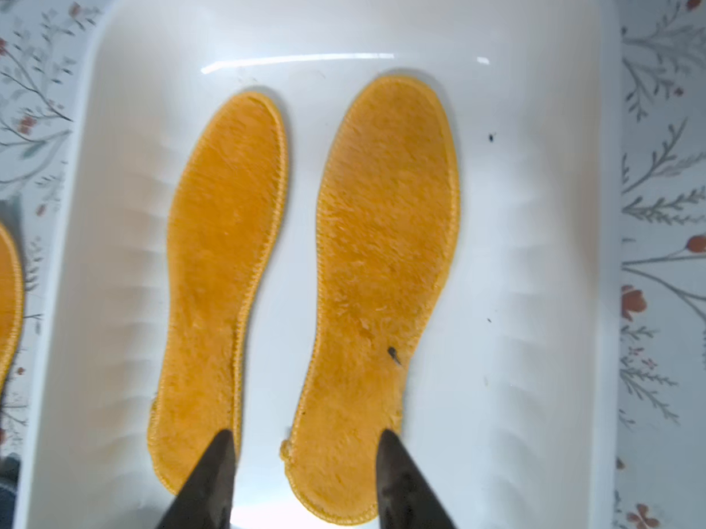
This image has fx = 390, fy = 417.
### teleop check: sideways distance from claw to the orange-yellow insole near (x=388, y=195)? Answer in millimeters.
Should be 43 millimeters to the right.

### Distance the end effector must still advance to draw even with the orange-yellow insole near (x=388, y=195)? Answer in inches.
5 inches.

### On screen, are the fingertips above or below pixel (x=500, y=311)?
The fingertips appear below pixel (x=500, y=311) in the frame.

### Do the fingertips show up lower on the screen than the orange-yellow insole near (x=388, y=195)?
Yes.

